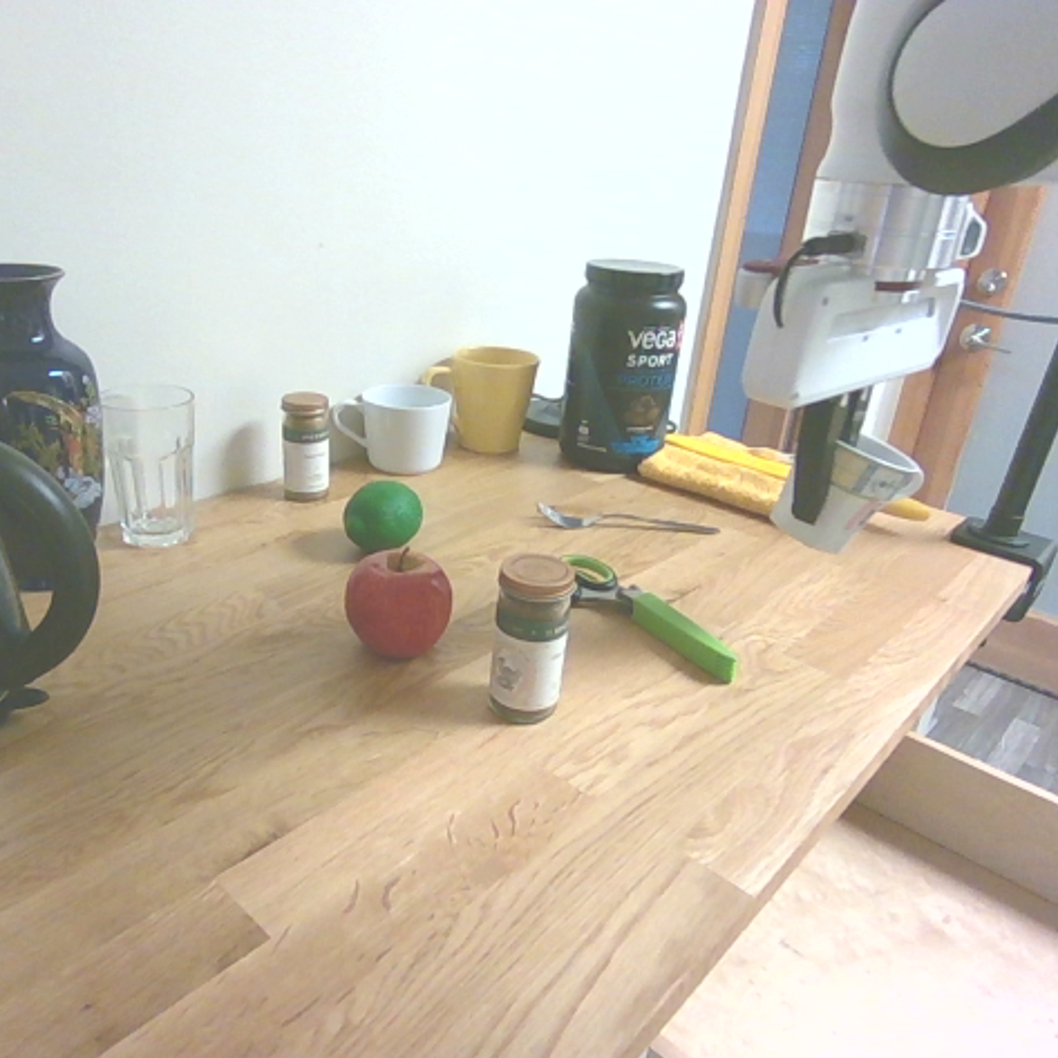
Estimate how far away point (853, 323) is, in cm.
54.0
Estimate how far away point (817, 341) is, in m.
0.52
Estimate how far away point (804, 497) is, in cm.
62.6
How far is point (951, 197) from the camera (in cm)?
50.2
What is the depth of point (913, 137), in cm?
40.5
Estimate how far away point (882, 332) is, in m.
0.56
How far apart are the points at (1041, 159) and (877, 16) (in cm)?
15.9
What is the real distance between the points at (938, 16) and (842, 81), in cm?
13.4
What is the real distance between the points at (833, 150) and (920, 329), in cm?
14.5
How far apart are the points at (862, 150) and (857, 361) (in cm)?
12.4
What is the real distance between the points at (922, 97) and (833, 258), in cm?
13.2
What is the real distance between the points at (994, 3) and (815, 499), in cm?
32.2
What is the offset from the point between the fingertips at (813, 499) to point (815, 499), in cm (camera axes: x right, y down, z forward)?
-0.3, 0.0, -1.1
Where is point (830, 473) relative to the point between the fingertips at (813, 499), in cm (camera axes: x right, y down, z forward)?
0.2, -1.8, -2.4
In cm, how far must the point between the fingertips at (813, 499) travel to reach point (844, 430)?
5.8
